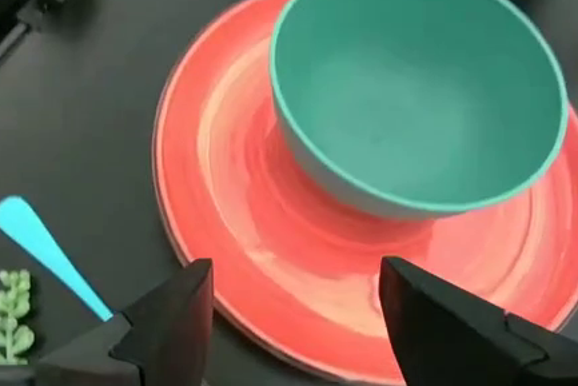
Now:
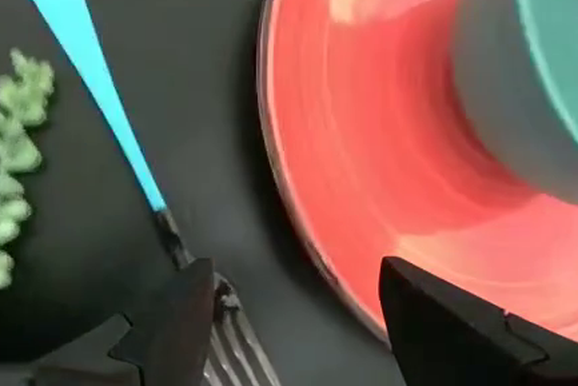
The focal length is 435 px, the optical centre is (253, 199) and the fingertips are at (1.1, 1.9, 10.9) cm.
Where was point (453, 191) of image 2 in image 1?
[348, 241]
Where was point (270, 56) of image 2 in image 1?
[165, 205]
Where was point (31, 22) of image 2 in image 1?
[6, 245]
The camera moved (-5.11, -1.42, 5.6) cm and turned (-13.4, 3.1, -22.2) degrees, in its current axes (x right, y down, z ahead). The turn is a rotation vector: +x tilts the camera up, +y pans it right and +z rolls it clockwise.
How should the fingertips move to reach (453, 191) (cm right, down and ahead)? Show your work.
Match in image 1: (348, 241)
Lens distortion: small
Without the rotation = (348, 241) rotated by (13.4, -3.1, 22.2) degrees = (321, 169)
Shift in x = 321 − 453 = -132 px
Pixels from centre = 321 − 253 = 68 px
Depth = (focal length × move right − pixels from centre × move ahead) / shift = (435 × (-5.11) − 68 × 5.6) / (-132) = (-2222.85 − 380.8) / (-132) = -2603.65 / (-132) = 19.7 cm
Right of the camera = (x − centre x) × depth / focal length = (453 − 253) × 19.7 / 435 = 9.1 cm
Down from the camera = (y − centre y) × depth / focal length = (191 − 199) × 19.7 / 435 = -0.4 cm
From the fingertips = (right, down, depth) − fingertips = (9.1, -0.4, 19.7) − (1.1, 1.9, 10.9) = (8.0, -2.3, 8.8) cm
Would closing now pinch that exact spot? no
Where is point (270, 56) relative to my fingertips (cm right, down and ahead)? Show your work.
Match in image 1: (165, 205)
Lens distortion: small
Without the rotation = (165, 205) rotated by (13.4, -3.1, 22.2) degrees = (162, 63)
Shift in x = 162 − 270 = -108 px
Pixels from centre = 162 − 253 = -91 px
Depth = (focal length × move right − pixels from centre × move ahead) / shift = (435 × (-5.11) − (-91) × 5.6) / (-108) = (-2222.85 − (-509.6)) / (-108) = -1713.25 / (-108) = 15.9 cm
Right of the camera = (x − centre x) × depth / focal length = (270 − 253) × 15.9 / 435 = 0.6 cm
Down from the camera = (y − centre y) × depth / focal length = (56 − 199) × 15.9 / 435 = -5.2 cm
From the fingertips = (right, down, depth) − fingertips = (0.6, -5.2, 15.9) − (1.1, 1.9, 10.9) = (-0.5, -7.1, 5.0) cm
Would closing now pinch that exact spot? no
